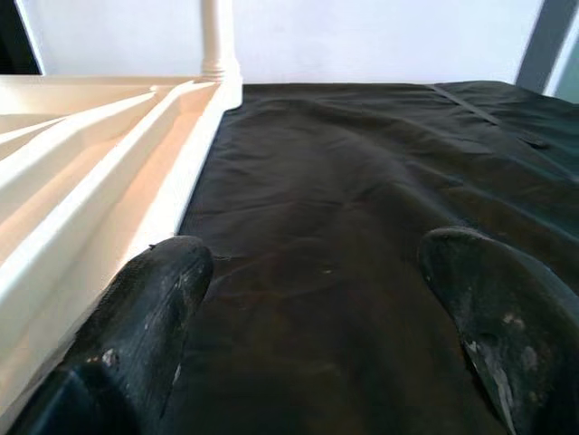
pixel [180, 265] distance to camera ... 7.8 cm
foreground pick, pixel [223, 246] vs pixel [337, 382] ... pixel [337, 382]
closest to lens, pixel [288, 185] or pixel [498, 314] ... pixel [498, 314]
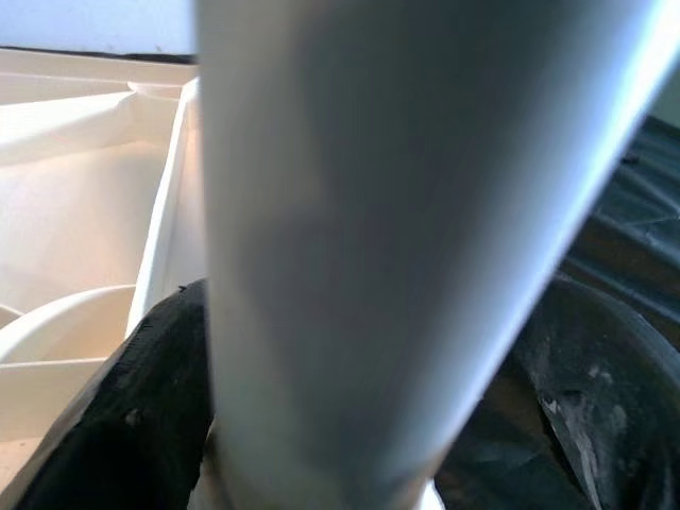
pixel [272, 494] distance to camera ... 6.8 cm
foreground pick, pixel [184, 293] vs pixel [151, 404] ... pixel [151, 404]
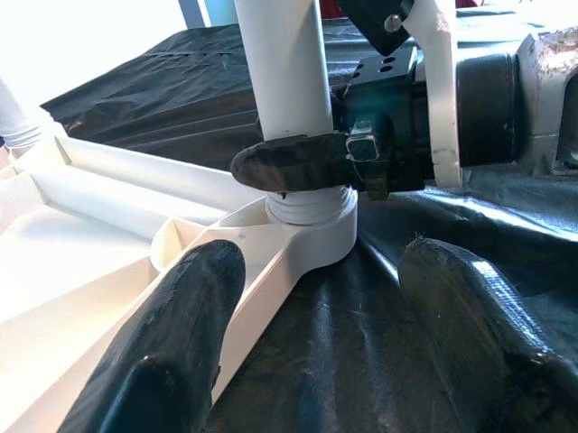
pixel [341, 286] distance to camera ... 21.0 cm
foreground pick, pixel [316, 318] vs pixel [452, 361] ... pixel [452, 361]
